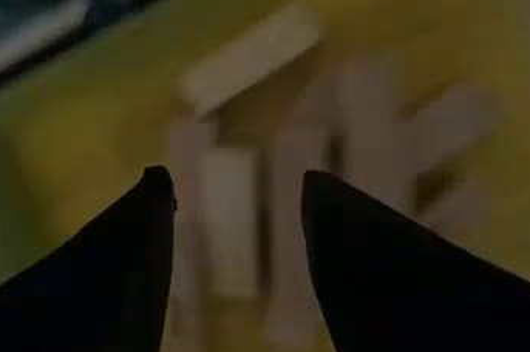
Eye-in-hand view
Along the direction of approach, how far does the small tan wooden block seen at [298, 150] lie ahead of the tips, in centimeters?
11.2cm.

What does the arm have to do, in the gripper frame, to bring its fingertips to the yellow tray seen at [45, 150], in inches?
Left 3.9in, down 2.6in and forward 6.6in.

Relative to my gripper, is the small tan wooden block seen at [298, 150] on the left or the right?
Right.

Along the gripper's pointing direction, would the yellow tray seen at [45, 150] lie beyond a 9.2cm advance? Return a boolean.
True

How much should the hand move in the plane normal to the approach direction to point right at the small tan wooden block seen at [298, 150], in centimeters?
Right 3.5cm and down 4.0cm.

